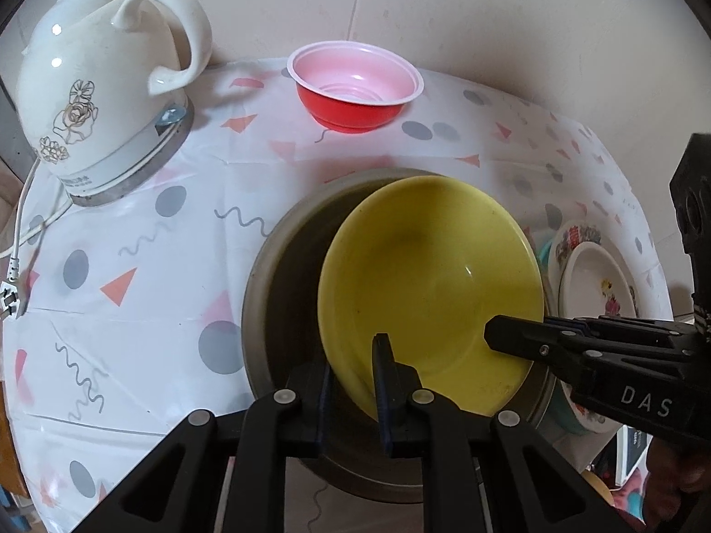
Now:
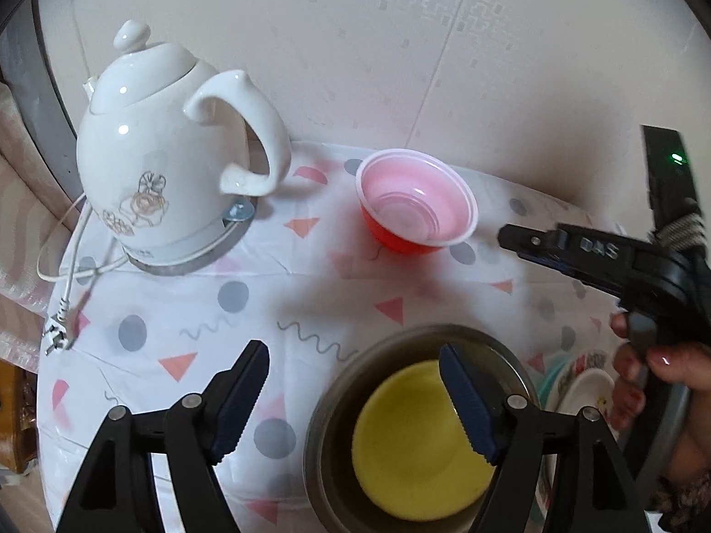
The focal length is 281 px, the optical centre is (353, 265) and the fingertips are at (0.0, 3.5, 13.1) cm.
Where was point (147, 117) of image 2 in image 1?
[77, 36]
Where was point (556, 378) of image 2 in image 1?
[551, 249]
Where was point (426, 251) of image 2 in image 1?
[374, 126]
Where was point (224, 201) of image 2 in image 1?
[156, 107]
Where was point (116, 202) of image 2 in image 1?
[50, 123]
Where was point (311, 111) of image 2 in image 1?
[244, 31]
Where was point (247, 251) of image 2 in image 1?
[184, 158]
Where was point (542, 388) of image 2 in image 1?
[540, 258]
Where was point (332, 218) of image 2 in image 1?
[270, 113]
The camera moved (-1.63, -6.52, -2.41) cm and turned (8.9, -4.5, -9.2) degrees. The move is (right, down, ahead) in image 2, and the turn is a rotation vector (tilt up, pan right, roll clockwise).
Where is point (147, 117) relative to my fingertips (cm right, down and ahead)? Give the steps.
In image 1: (77, 36)
Lens distortion: too large to triangulate
Estimated depth ≈ 11.4 cm
Right of the camera ≈ -12.1 cm
Down from the camera ≈ -8.7 cm
From the fingertips = (right, down, depth) - fingertips = (-12.1, -8.7, 11.4) - (0.0, 3.5, 13.1) = (-12.1, -12.2, -1.7) cm
Is that point where the fingertips would close? no
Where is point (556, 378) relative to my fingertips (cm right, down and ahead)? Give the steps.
In image 1: (551, 249)
Lens distortion: too large to triangulate
Estimated depth ≈ 19.6 cm
Right of the camera ≈ 19.0 cm
Down from the camera ≈ 10.5 cm
From the fingertips = (right, down, depth) - fingertips = (19.0, 10.5, 19.6) - (0.0, 3.5, 13.1) = (19.0, 7.0, 6.5) cm
Is that point where the fingertips would close? no
